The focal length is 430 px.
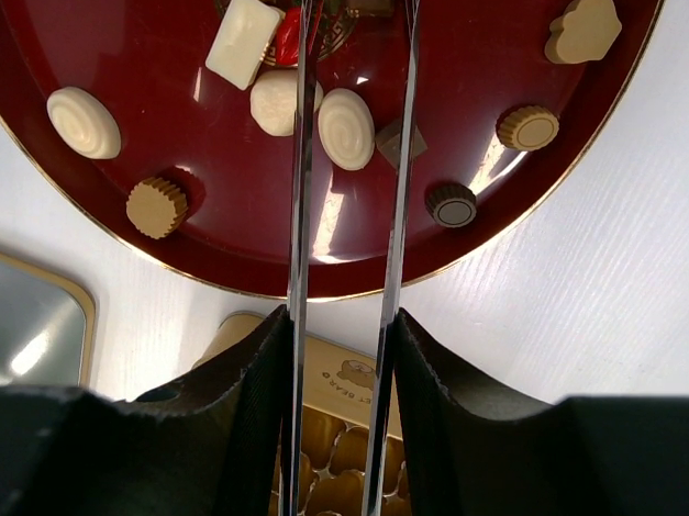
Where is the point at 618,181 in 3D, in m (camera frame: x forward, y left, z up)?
(0.214, -0.138, 0.039)

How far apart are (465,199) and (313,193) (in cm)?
7.8

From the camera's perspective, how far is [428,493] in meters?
0.070

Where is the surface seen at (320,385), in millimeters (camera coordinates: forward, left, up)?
(234, 13, -70)

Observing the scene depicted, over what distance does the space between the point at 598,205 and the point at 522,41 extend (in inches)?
3.64

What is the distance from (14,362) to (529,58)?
1.238ft

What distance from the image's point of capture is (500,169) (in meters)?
0.214

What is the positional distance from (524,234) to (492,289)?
37mm

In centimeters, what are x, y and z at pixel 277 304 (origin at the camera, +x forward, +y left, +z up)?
(26.7, 4.1, -2.9)

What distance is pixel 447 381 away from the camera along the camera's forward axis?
0.080 meters

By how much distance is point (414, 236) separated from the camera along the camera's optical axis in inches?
9.11

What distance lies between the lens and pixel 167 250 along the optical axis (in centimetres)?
23.5

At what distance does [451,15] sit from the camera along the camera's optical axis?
18.9 cm

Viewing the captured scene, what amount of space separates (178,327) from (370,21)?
0.701ft

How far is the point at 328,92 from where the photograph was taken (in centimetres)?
20.7

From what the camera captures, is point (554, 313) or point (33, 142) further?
point (554, 313)

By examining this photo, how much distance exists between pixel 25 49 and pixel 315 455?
10.33 inches

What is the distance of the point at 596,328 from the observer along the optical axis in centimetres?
25.1

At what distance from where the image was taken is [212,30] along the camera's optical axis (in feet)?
0.664

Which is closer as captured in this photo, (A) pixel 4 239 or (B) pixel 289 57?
(B) pixel 289 57

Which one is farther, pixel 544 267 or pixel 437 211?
pixel 544 267

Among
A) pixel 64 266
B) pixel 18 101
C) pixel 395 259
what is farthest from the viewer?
pixel 64 266

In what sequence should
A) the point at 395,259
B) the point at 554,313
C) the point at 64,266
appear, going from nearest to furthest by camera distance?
the point at 395,259
the point at 554,313
the point at 64,266
